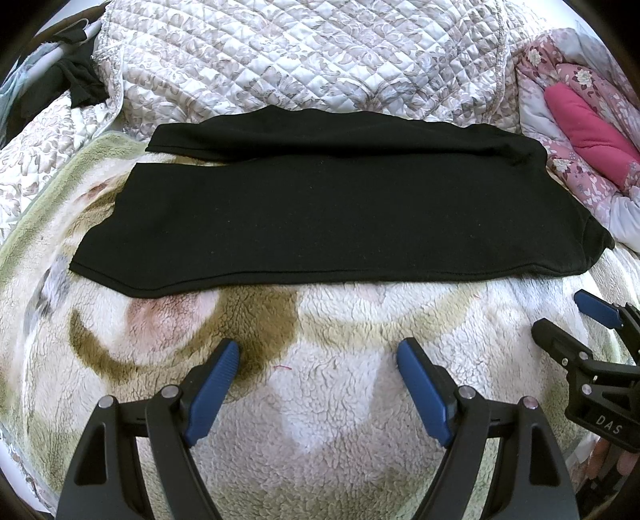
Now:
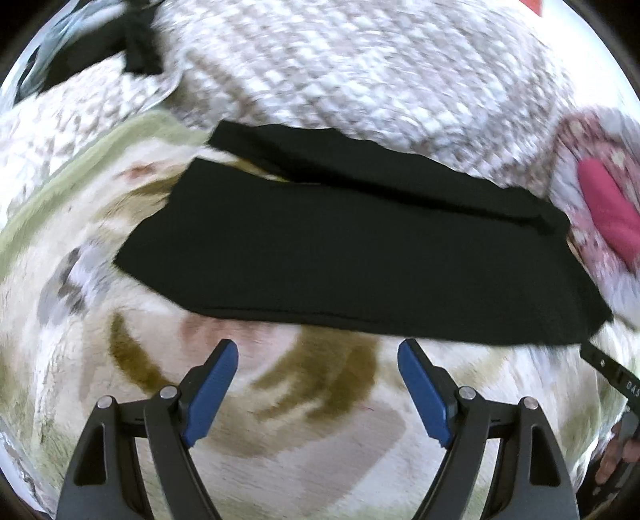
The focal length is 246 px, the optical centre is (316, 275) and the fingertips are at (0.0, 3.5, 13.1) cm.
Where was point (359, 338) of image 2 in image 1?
[274, 293]
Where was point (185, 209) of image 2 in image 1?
[132, 210]
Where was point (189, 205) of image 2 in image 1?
[135, 206]
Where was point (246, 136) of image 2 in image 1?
[180, 133]
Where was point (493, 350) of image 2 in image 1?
[458, 288]
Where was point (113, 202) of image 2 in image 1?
[73, 221]
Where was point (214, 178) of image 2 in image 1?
[154, 177]
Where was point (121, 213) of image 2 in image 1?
[78, 228]
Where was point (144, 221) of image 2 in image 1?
[92, 228]
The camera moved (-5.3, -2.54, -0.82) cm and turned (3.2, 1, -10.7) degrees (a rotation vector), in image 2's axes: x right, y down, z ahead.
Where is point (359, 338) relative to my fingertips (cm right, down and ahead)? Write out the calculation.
Same point in image 1: (274, 293)
Lens distortion: small
With the camera's turn undone = (274, 293) rotated by (-3.2, -1, 10.7) degrees = (265, 298)
Disparity in x = 265 − 359 = -94 px
Pixels from centre = 265 − 316 = -51 px
Depth = (focal length × move right − pixels from centre × move ahead) ÷ disparity = (246 × (-5.3) − (-51) × (-0.82)) ÷ (-94) = (-1303.8 − 41.82) ÷ (-94) = -1345.62 ÷ (-94) = 14.3 cm
Right of the camera ≈ 2.6 cm
Down from the camera ≈ 3.8 cm
Offset = (right, down, depth) − fingertips = (2.6, 3.8, 14.3) − (0.0, 3.5, 13.1) = (2.6, 0.3, 1.2) cm
If I closed now, would that point be between the fingertips? maybe
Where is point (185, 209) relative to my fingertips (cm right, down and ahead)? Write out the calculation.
Same point in image 1: (132, 210)
Lens distortion: too large to triangulate
Depth ≈ 18.4 cm
Right of the camera ≈ -11.2 cm
Down from the camera ≈ -5.7 cm
Offset = (right, down, depth) − fingertips = (-11.2, -5.7, 18.4) − (0.0, 3.5, 13.1) = (-11.2, -9.2, 5.3) cm
If I closed now, would that point be between the fingertips? no
